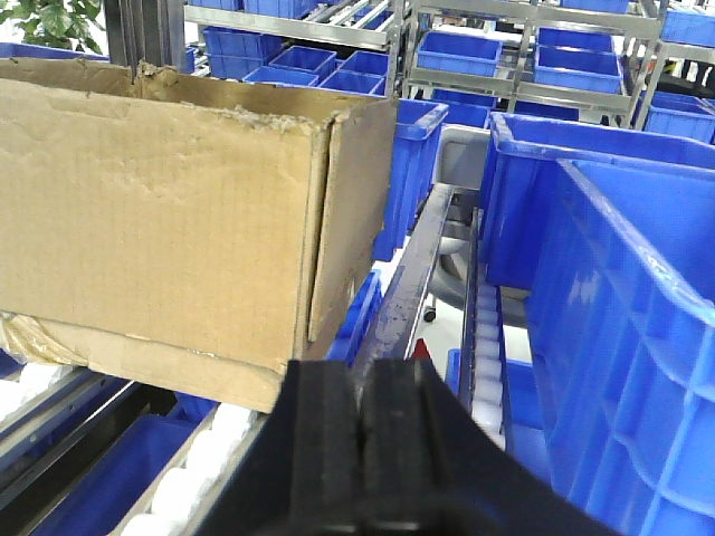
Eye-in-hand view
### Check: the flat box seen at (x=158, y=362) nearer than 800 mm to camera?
Yep

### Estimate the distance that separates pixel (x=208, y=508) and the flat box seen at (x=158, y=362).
107 mm

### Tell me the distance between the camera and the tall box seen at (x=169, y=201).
329 mm

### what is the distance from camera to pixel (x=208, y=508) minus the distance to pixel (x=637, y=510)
85 mm

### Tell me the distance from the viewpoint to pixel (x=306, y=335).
350 mm

